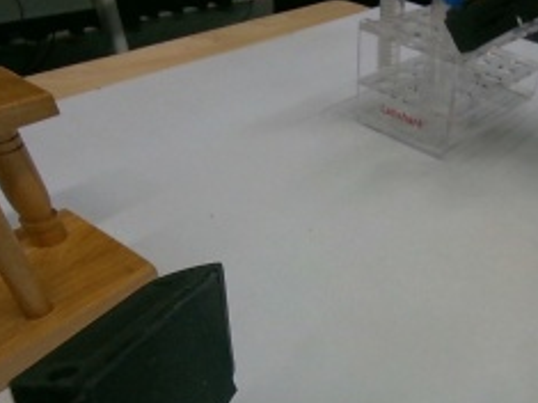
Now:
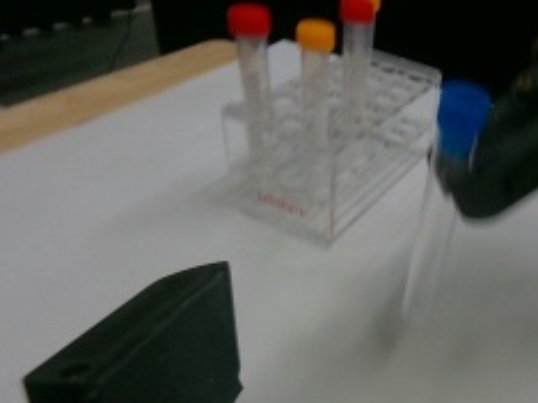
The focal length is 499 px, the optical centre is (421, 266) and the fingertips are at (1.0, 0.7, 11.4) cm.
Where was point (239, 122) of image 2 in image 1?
[372, 36]
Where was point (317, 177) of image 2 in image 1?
[438, 93]
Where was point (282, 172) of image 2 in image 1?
[406, 89]
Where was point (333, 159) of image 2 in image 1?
[454, 76]
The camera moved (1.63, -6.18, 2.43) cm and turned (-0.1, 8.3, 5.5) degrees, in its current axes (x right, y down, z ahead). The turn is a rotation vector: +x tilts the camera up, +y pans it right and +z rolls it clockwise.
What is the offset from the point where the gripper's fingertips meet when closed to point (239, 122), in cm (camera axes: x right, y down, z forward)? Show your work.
In image 1: (372, 36)
Lens distortion: small
Without the rotation = (372, 36) rotated by (0.1, -8.3, -5.5) degrees = (275, 38)
Disparity in y = 38 - 122 = -84 px
Pixels from centre = 38 - 266 = -228 px
Depth = (focal length * move down - pixels from centre * move ahead) / disparity = (499 * (-6.18) - (-228) * 2.43) / (-84) = (-3083.82 - (-554.04)) / (-84) = -2529.78 / (-84) = 30.1 cm
Right of the camera ~ -11.1 cm
Down from the camera ~ -8.8 cm
Offset = (right, down, depth) - fingertips = (-11.1, -8.8, 30.1) - (1.0, 0.7, 11.4) = (-12.1, -9.5, 18.7) cm
Between the fingers? no
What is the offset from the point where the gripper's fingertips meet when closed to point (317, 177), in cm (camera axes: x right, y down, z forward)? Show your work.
In image 1: (438, 93)
Lens distortion: small
Without the rotation = (438, 93) rotated by (0.1, -8.3, -5.5) degrees = (349, 93)
Disparity in y = 93 - 177 = -84 px
Pixels from centre = 93 - 266 = -173 px
Depth = (focal length * move down - pixels from centre * move ahead) / disparity = (499 * (-6.18) - (-173) * 2.43) / (-84) = (-3083.82 - (-420.39)) / (-84) = -2663.43 / (-84) = 31.7 cm
Right of the camera = (x - centre x) * depth / focal length = (317 - 421) * 31.7 / 499 = -6.6 cm
Down from the camera = (y - centre y) * depth / focal length = (177 - 266) * 31.7 / 499 = -5.7 cm
Offset = (right, down, depth) - fingertips = (-6.6, -5.7, 31.7) - (1.0, 0.7, 11.4) = (-7.6, -6.4, 20.3) cm
Between the fingers? no
